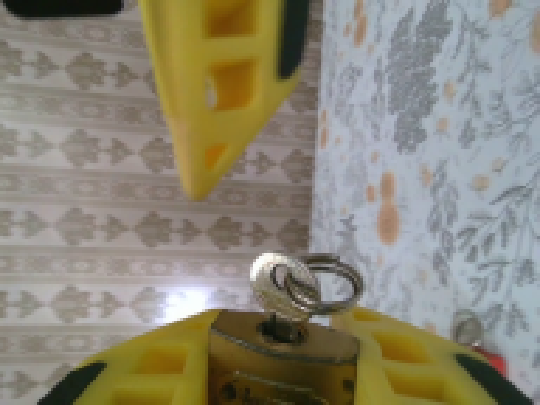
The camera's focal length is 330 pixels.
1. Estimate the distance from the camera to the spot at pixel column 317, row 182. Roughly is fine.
24 inches
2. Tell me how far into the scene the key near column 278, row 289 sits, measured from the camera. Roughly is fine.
3 inches
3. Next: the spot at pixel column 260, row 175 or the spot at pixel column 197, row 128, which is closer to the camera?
The spot at pixel column 197, row 128
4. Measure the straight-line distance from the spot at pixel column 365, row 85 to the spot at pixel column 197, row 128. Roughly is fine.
16 inches
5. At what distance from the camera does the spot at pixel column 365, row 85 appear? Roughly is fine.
17 inches
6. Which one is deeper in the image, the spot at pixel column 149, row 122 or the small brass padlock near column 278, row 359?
The spot at pixel column 149, row 122
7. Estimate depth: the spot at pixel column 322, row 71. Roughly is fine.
24 inches
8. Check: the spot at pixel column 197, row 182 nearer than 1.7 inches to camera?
No
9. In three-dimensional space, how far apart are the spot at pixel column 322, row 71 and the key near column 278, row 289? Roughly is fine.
24 inches
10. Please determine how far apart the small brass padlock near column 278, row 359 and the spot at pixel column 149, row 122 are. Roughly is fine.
25 inches
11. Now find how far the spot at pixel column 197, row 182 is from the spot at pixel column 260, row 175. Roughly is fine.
23 inches
